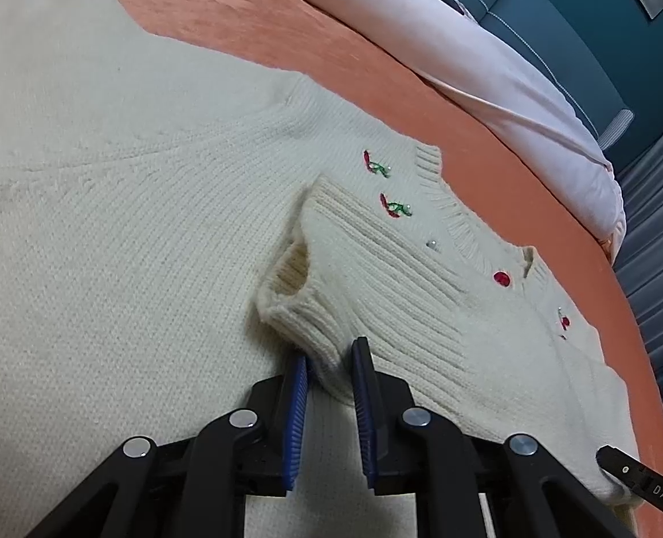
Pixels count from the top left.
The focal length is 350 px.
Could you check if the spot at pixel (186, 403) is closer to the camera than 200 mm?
yes
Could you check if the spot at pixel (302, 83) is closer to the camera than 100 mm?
no
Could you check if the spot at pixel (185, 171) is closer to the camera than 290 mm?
yes
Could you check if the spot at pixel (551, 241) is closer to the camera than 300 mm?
no
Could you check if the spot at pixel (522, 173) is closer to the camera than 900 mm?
yes
